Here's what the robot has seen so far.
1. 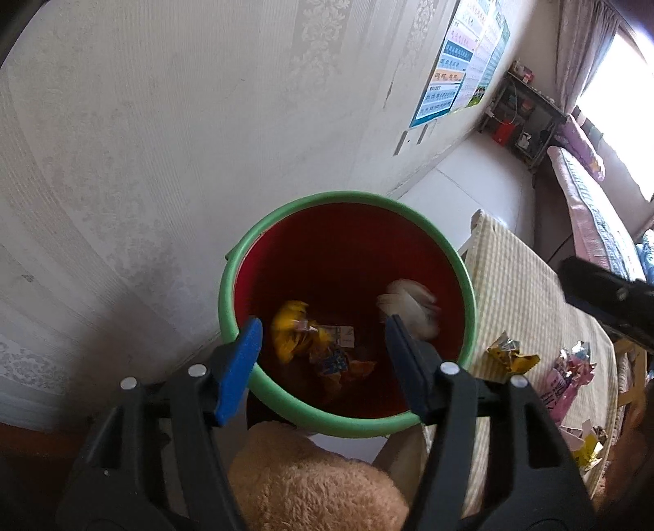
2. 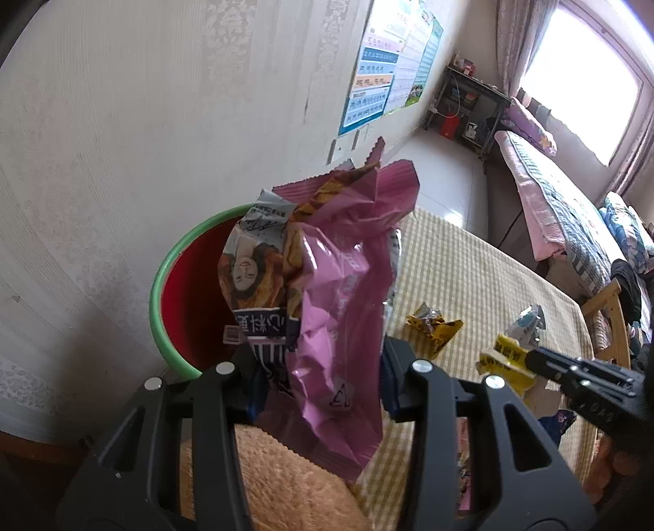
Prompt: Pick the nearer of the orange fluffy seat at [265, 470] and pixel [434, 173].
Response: orange fluffy seat at [265, 470]

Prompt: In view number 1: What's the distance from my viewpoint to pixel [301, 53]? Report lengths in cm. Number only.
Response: 20.9

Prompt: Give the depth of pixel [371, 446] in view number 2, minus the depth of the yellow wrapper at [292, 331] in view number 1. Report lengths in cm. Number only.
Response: -14.4

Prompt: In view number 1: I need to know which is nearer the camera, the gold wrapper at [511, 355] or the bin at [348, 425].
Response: bin

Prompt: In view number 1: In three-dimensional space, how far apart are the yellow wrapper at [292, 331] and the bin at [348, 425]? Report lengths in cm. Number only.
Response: 10.2

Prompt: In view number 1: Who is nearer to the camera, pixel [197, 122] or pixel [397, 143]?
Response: pixel [197, 122]

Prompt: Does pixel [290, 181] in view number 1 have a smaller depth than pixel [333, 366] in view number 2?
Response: No.

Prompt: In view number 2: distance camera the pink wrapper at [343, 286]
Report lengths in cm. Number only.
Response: 8.5

